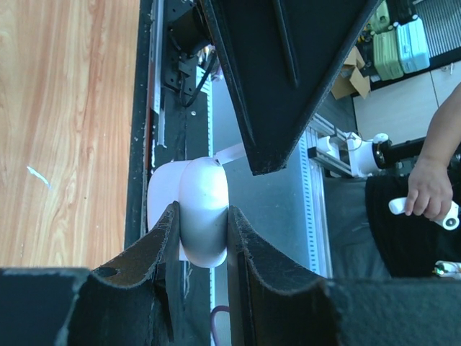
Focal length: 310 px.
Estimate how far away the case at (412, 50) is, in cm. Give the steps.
Physical size ≈ 51.9 cm
Edge pixels: (407, 23), (417, 71)
Apparent size = √((417 − 407)² + (71 − 23)²) = 49 px
Depth = focal length × physical size / apparent size = 310 × 51.9 / 49 = 328.3 cm
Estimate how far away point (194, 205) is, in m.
0.14
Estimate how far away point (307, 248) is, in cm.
74.9
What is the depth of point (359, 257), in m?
0.90
